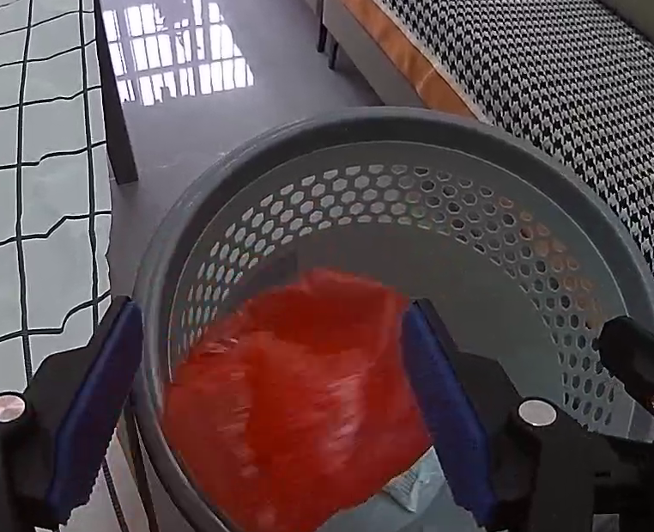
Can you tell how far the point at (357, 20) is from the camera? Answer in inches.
around 44 inches
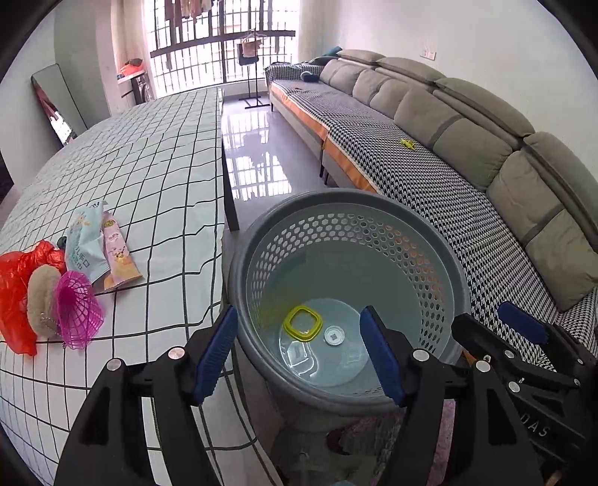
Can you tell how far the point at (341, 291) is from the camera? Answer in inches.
around 17 inches
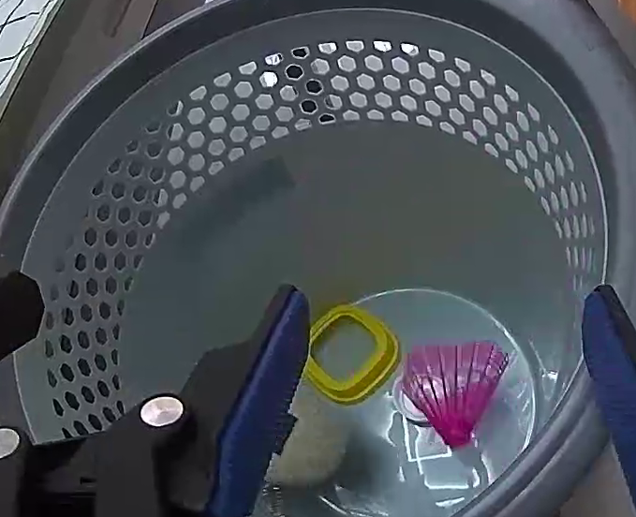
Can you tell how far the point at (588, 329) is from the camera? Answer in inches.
around 4 inches
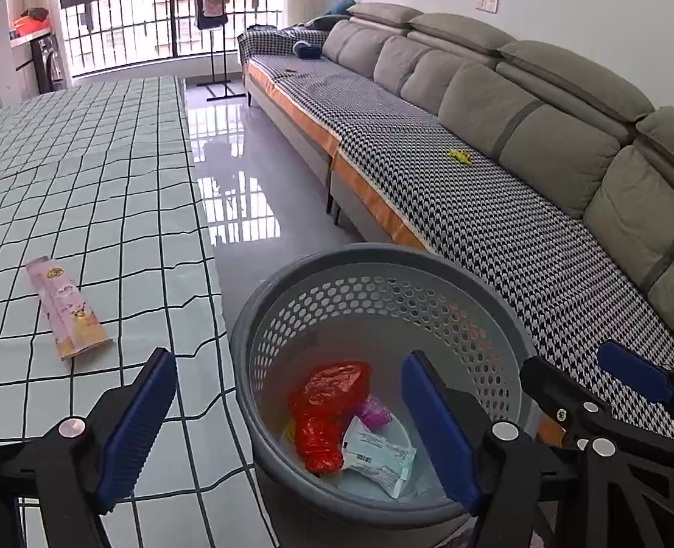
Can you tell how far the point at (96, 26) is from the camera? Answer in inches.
around 97 inches
